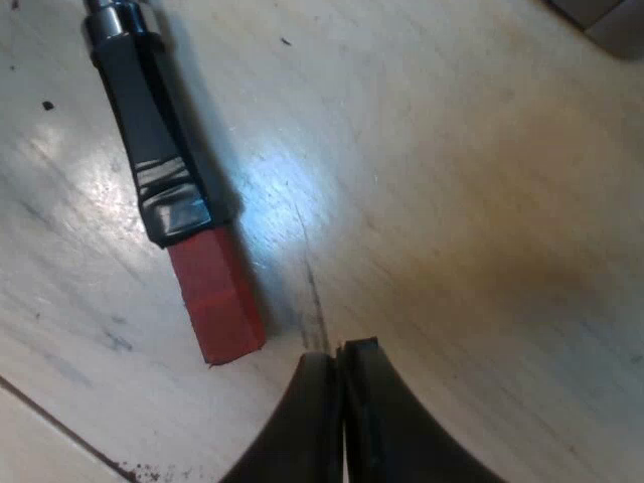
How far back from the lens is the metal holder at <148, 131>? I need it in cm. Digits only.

21

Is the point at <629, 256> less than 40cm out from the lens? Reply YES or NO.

YES

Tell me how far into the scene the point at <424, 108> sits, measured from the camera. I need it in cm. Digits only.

23

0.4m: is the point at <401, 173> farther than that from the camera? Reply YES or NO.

NO

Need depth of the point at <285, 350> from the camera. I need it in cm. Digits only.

24

